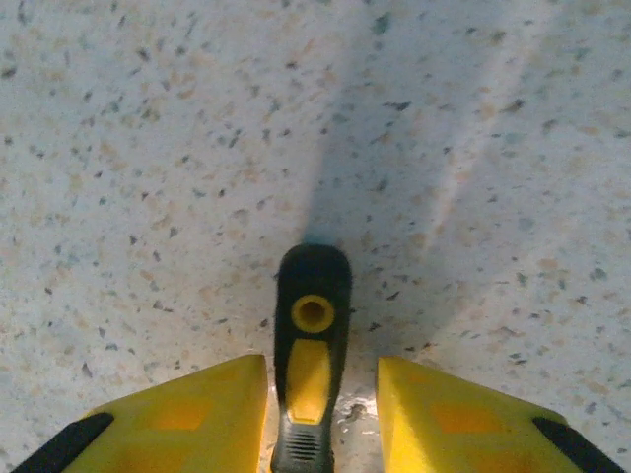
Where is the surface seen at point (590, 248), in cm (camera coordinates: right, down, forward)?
(6.1, 0.3, 8.5)

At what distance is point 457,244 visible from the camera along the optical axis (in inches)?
3.40

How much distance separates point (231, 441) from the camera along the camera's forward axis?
0.061 m

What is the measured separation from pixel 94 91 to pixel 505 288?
0.338 ft

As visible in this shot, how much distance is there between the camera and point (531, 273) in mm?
87

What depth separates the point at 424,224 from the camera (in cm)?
8.6

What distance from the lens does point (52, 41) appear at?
8.3cm

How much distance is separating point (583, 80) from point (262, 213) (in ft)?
0.239

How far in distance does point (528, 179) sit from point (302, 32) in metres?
0.058

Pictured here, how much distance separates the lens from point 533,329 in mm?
89

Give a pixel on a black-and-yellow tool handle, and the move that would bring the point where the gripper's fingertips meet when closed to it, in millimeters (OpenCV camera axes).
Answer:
(311, 355), offset (-2, -10, -15)

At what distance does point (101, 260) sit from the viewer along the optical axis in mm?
93

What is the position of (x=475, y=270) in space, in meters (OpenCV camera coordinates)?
(0.037, 0.008, 0.087)

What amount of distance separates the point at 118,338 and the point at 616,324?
0.120 metres

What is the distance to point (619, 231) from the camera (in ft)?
0.274

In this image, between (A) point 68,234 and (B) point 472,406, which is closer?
(B) point 472,406

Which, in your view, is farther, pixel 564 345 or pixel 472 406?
pixel 564 345
